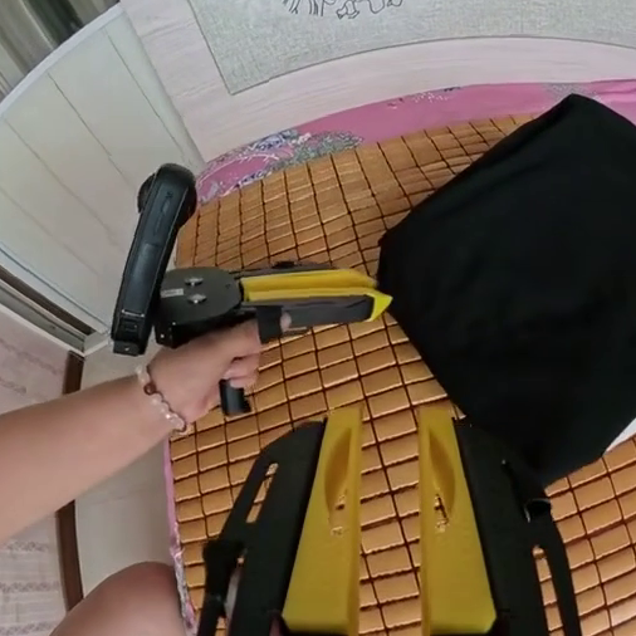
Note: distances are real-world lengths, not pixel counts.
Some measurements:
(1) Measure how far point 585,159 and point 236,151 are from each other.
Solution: 56.7 centimetres
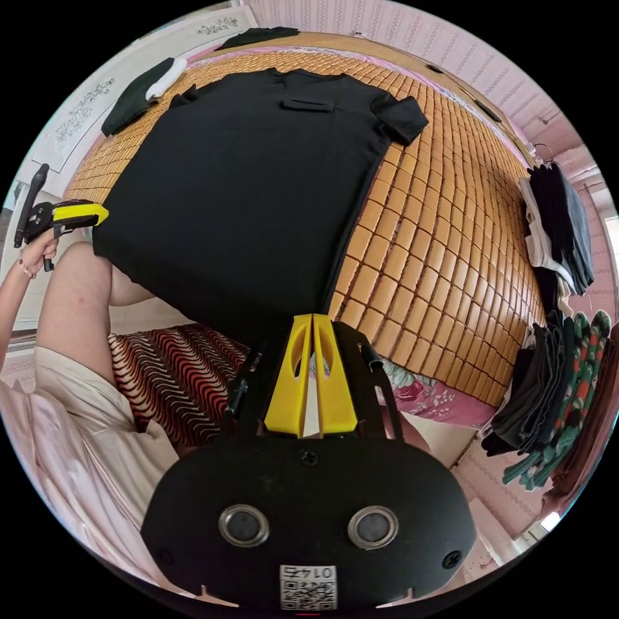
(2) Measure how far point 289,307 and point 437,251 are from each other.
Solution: 16.9 centimetres
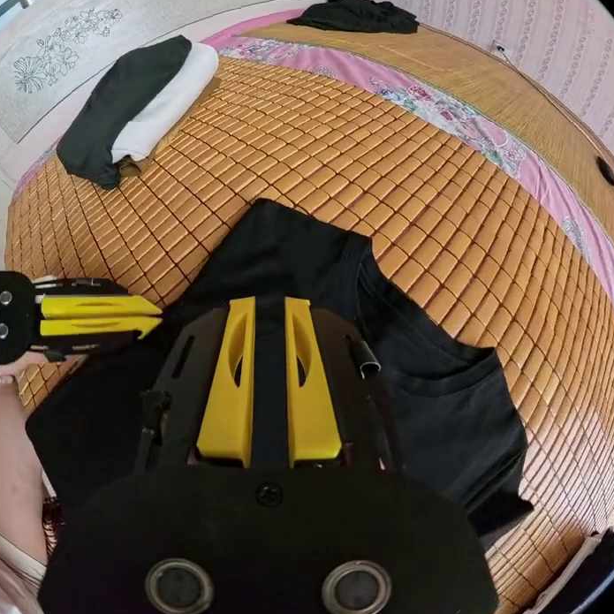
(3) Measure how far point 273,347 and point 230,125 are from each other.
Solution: 35.2 centimetres
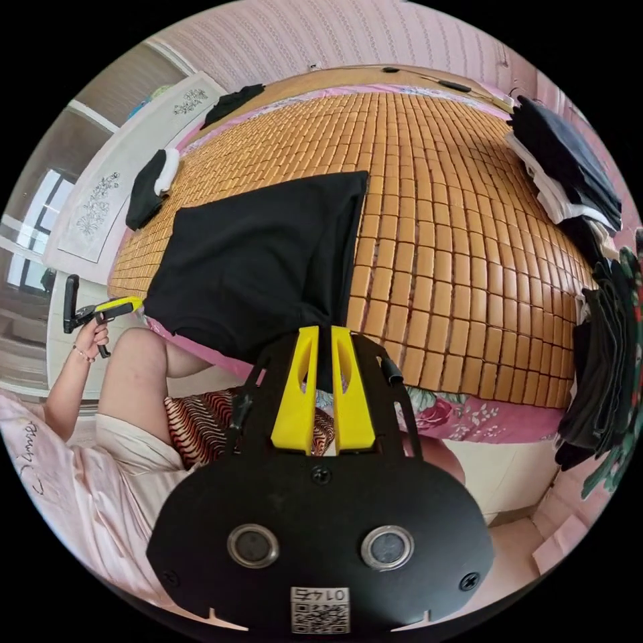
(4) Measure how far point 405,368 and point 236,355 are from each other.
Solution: 19.7 centimetres
